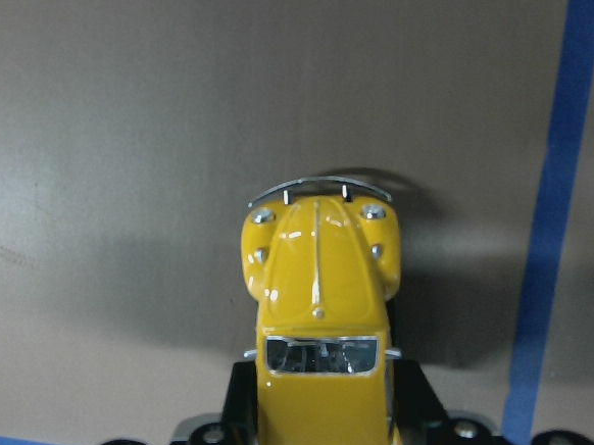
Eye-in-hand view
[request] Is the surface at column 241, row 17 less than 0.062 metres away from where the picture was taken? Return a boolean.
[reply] false
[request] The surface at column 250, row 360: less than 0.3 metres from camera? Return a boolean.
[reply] true
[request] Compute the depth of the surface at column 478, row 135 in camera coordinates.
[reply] about 0.151 metres
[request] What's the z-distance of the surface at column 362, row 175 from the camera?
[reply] about 0.158 metres
